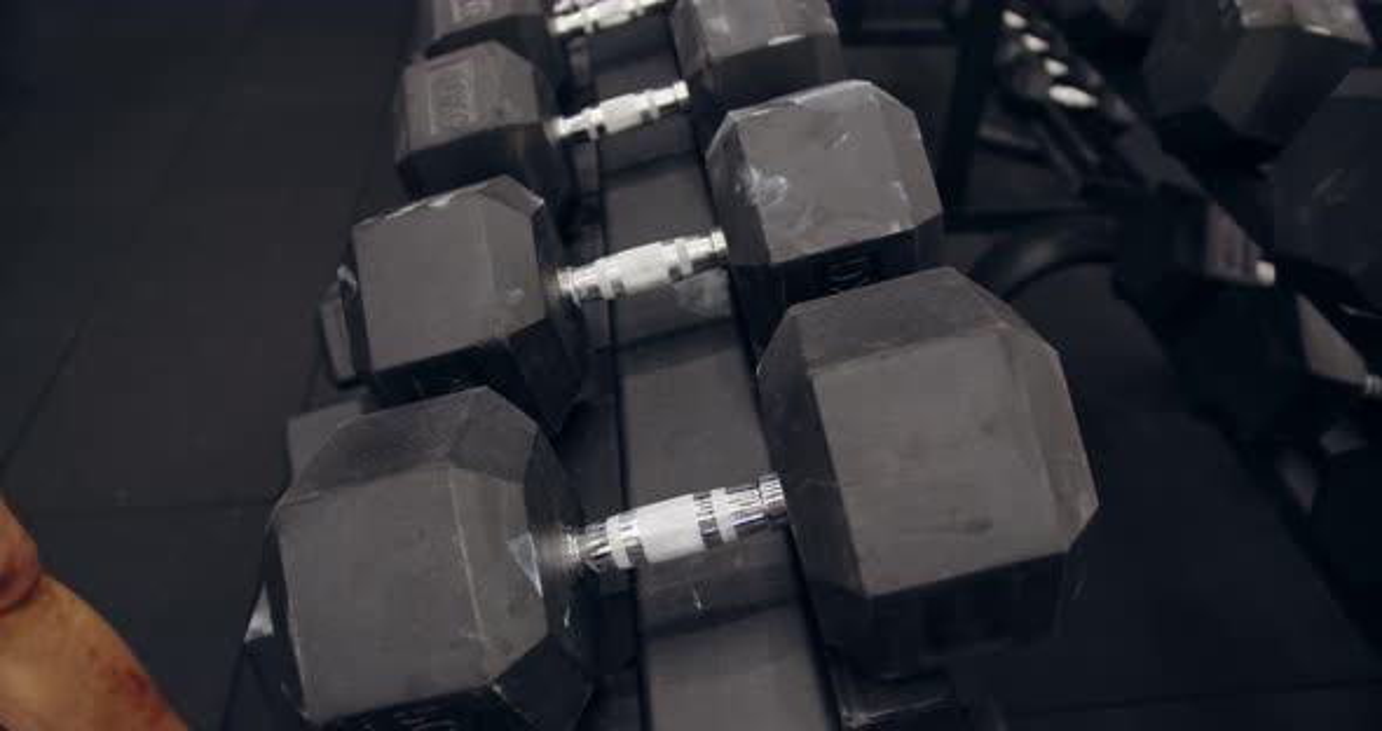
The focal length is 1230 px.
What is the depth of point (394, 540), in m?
0.630
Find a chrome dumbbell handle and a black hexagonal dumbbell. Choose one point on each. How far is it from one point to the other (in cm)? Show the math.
Chrome dumbbell handle: at (680, 525), depth ~ 68.3 cm
Black hexagonal dumbbell: at (521, 294), depth ~ 77.8 cm
Offset across the image ~ 16.9 cm
Depth offset = 77.8 - 68.3 = 9.5 cm
Total distance = sqrt(offset across the image**2 + depth offset**2) = sqrt(16.9**2 + 9.5**2) = 19.4 cm
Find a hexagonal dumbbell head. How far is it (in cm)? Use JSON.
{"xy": [924, 467], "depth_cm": 60.2}
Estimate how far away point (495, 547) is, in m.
0.638
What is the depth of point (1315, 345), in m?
1.022
